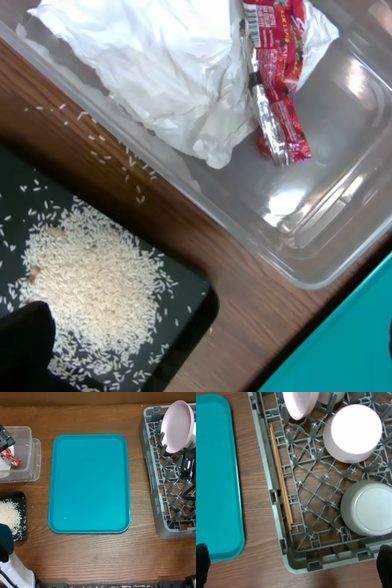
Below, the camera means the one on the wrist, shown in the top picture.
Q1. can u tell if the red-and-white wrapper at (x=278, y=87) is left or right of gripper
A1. right

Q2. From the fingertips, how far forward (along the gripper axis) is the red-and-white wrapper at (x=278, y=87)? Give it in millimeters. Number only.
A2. 207

